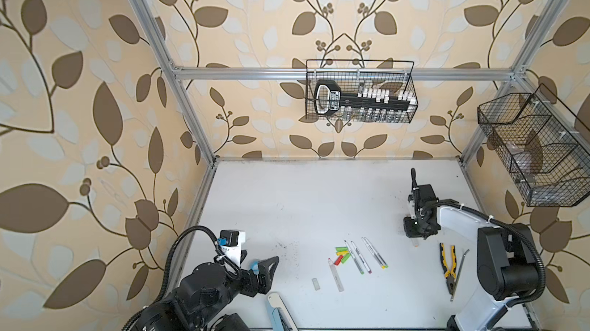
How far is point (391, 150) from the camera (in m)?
1.238
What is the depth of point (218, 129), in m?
1.163
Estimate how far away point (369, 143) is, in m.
1.209
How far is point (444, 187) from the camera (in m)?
1.127
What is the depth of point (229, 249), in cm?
54.7
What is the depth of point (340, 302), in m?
0.838
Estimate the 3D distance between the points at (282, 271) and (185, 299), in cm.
47.7
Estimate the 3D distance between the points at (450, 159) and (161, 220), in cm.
122.3
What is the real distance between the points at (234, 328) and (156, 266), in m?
0.417
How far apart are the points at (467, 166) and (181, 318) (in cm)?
127.9
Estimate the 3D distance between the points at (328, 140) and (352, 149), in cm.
12.2
